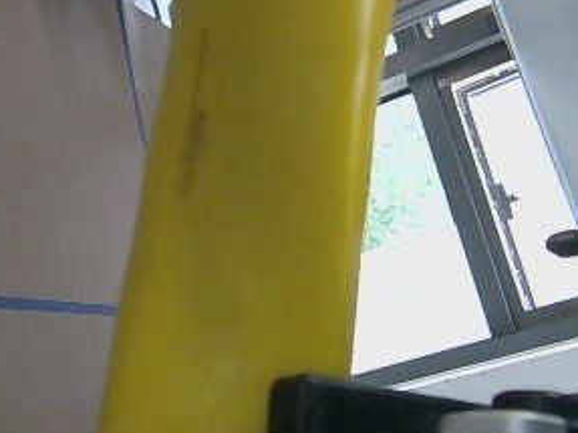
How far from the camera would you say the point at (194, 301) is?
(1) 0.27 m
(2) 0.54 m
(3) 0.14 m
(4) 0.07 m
3
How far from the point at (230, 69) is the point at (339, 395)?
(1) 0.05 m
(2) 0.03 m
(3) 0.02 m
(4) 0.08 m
1
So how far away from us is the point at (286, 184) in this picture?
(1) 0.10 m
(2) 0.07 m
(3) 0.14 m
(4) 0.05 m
3
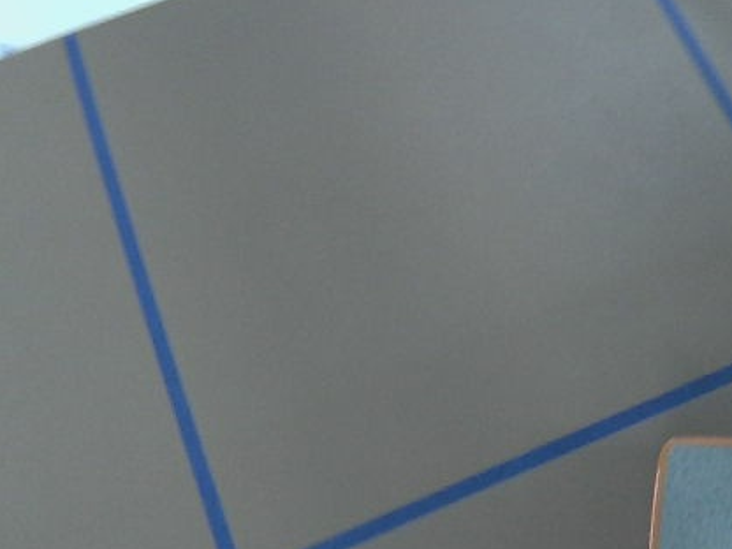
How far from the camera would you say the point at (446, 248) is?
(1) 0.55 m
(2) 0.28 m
1
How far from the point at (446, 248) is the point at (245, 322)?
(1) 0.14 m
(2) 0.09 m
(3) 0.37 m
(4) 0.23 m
1
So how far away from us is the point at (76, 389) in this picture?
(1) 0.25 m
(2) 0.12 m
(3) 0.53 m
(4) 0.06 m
3
